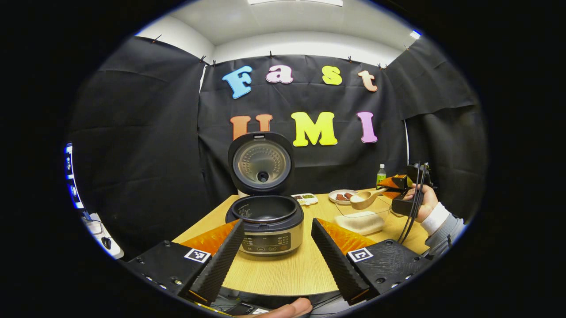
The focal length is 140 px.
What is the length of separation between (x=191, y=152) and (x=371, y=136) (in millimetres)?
1417

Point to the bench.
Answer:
[287, 271]

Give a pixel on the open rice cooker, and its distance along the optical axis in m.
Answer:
[265,221], 0.310 m

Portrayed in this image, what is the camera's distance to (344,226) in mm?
383

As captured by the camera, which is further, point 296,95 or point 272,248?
point 296,95

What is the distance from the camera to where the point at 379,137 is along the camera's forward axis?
0.982 meters

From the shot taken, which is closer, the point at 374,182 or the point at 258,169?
the point at 258,169

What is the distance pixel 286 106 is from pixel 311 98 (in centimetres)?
22.2

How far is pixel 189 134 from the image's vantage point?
85.8 cm

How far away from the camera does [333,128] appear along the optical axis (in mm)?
1033

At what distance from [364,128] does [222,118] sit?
1.142 metres

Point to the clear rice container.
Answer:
[363, 216]

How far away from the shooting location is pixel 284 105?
1.017 metres

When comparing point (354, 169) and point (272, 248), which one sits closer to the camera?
point (272, 248)

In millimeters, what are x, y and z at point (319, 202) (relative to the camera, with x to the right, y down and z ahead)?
(215, 271, 749)

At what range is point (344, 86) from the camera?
0.984 m

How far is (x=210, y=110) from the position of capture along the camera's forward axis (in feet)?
3.157

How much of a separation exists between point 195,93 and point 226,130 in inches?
18.65

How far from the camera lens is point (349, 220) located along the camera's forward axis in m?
0.415

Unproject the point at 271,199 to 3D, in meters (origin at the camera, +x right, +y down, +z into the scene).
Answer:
(-0.036, 0.160, 0.487)
